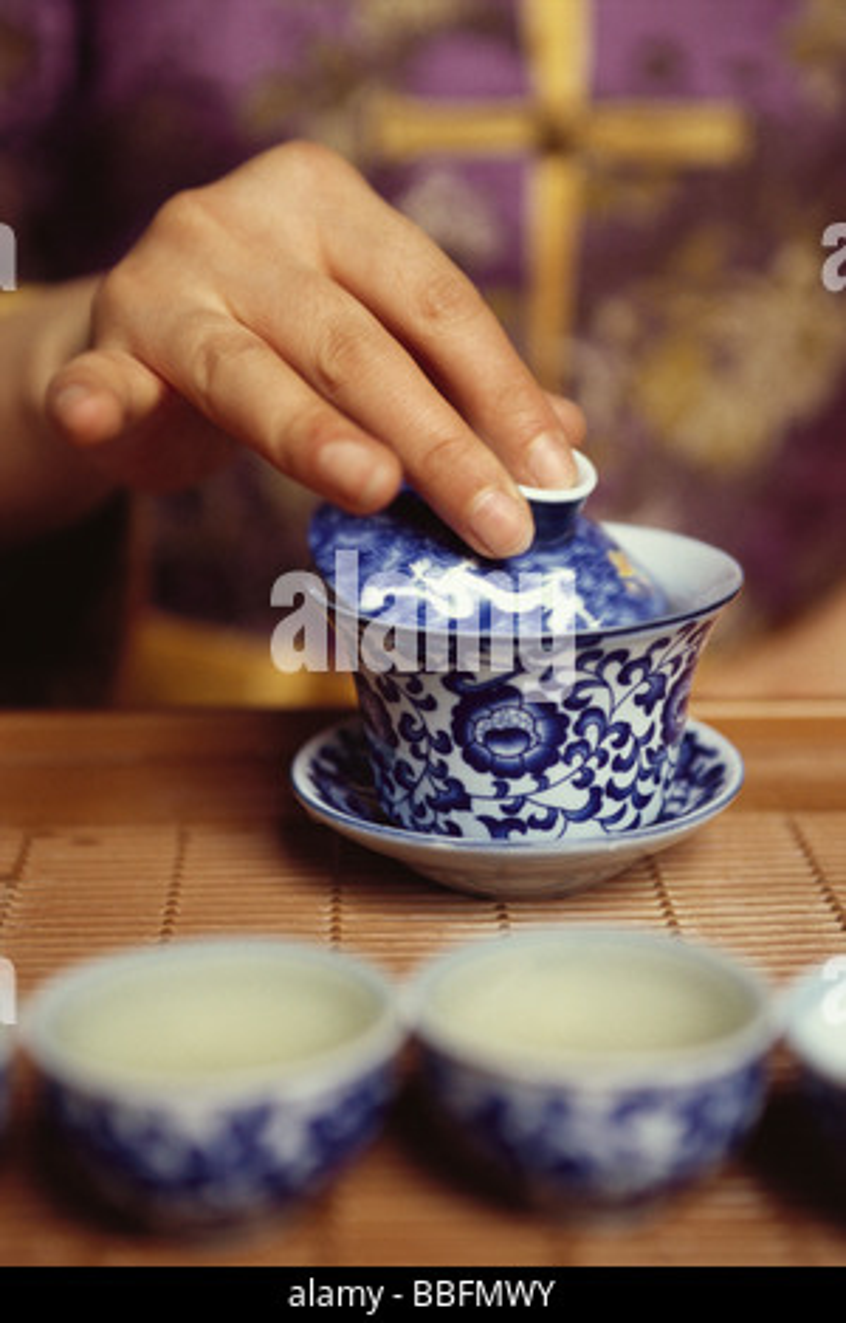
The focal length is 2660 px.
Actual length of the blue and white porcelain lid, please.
Roughly 8.4 centimeters
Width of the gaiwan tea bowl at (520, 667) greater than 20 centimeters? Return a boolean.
False
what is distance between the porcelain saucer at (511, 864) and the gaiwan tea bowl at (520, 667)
Roughly 4.7 centimeters
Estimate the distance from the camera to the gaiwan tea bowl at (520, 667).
Roughly 62.8 centimeters
